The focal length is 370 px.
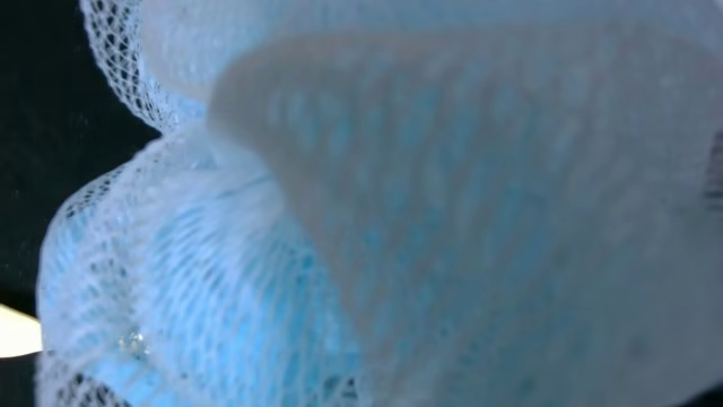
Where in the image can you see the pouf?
(374, 226)

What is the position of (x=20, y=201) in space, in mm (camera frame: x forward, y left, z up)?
(131, 121, 0)

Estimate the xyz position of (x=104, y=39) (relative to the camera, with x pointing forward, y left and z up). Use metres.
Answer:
(0.105, 0.073, 0.048)

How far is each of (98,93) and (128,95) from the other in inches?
0.39

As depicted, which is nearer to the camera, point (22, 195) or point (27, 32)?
point (27, 32)

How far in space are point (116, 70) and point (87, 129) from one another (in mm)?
25

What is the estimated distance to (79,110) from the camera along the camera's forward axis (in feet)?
0.382

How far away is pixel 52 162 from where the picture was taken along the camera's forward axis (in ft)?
0.408

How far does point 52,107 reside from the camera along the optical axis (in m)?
0.115

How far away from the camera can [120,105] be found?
0.117 metres

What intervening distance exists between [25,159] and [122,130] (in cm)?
3.6

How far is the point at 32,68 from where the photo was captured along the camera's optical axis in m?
0.109

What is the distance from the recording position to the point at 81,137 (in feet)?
0.397

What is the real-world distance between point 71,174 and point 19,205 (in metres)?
0.025

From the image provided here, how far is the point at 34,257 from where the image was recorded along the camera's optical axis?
0.473 ft

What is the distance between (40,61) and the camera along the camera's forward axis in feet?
0.356
